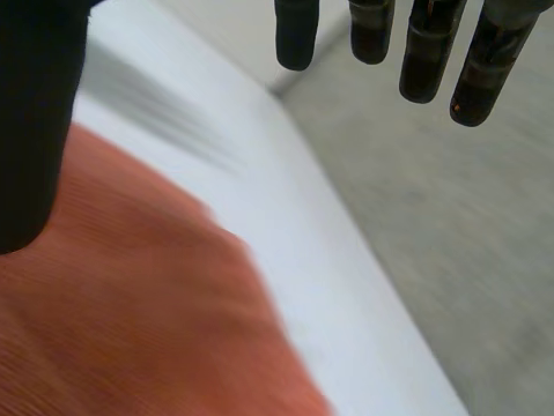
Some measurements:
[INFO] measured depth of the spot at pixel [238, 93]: 0.670 m
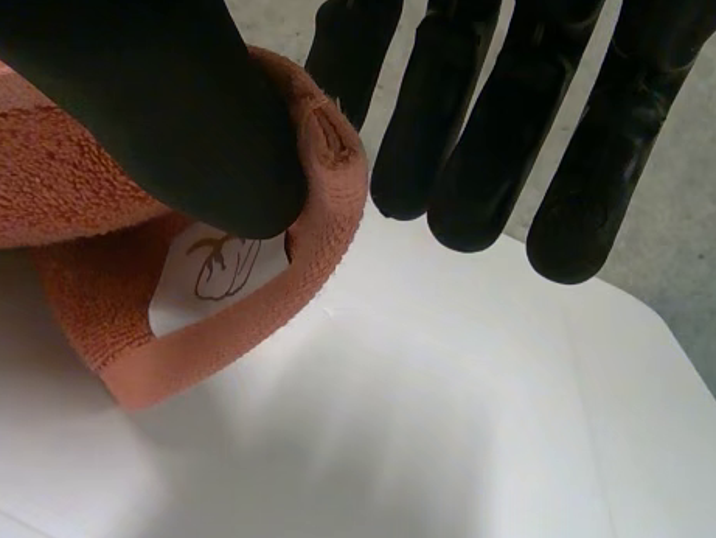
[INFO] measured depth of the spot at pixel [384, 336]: 0.312 m
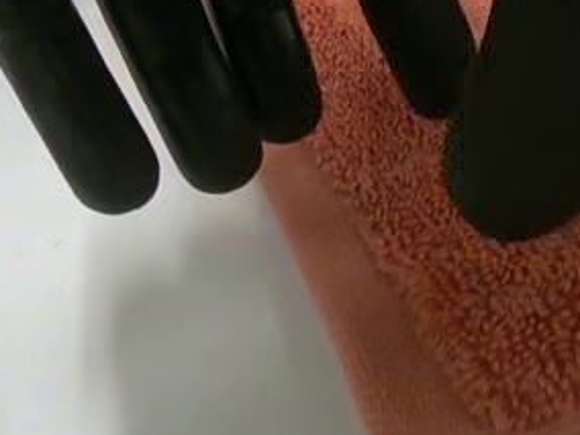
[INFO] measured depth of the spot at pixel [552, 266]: 0.122 m
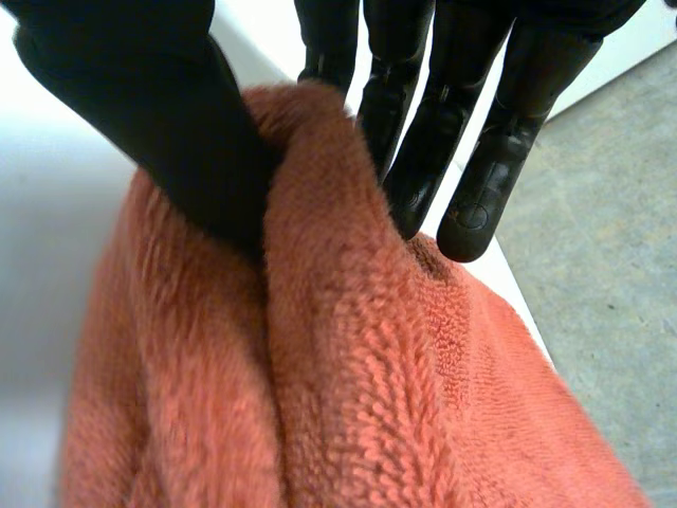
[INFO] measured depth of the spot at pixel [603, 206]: 0.630 m
